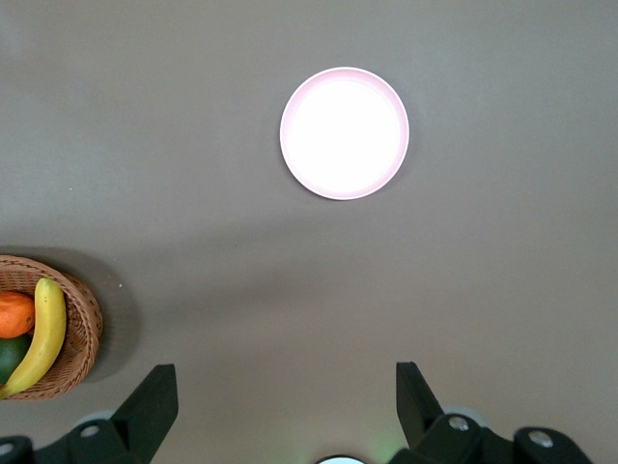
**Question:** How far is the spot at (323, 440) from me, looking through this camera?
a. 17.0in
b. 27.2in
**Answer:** b

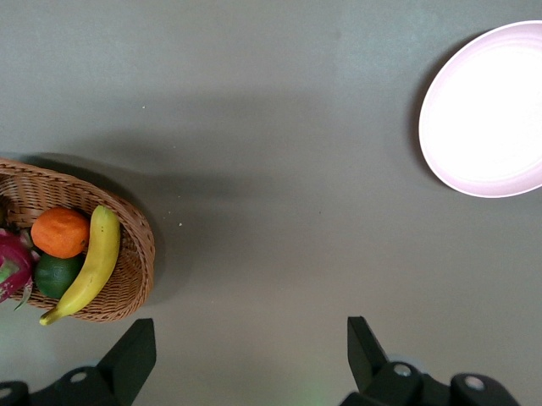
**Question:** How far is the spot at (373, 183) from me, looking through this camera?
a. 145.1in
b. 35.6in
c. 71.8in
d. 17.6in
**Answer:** d

